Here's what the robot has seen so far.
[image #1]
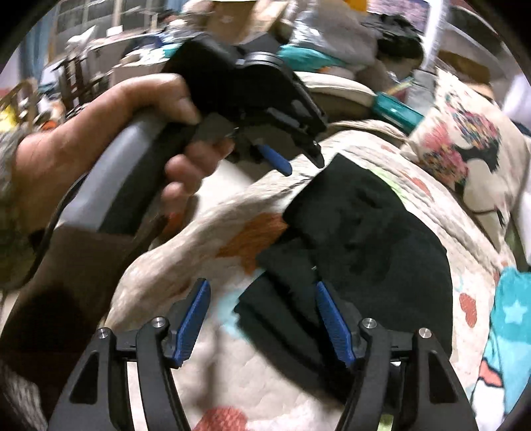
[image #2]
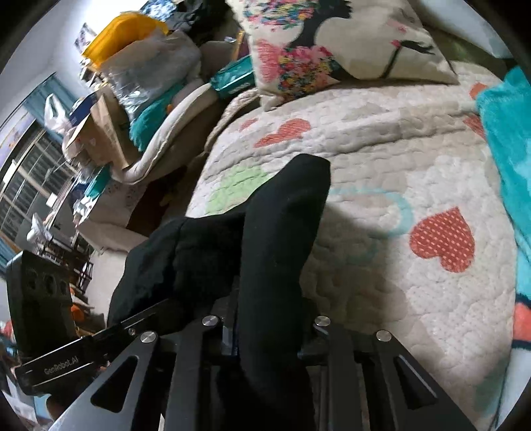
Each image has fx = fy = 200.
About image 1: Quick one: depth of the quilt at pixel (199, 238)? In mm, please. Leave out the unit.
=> 216
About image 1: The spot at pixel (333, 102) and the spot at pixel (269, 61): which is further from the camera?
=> spot at pixel (333, 102)
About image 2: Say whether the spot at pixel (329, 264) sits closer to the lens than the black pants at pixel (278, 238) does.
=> No.
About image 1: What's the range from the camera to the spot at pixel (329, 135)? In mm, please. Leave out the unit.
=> 534
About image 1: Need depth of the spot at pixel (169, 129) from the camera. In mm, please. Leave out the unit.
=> 93
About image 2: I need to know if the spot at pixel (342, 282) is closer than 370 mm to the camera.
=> Yes.
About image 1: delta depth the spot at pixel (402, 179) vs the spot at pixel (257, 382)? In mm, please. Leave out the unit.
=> 186
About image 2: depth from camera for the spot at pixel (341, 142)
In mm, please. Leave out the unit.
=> 211
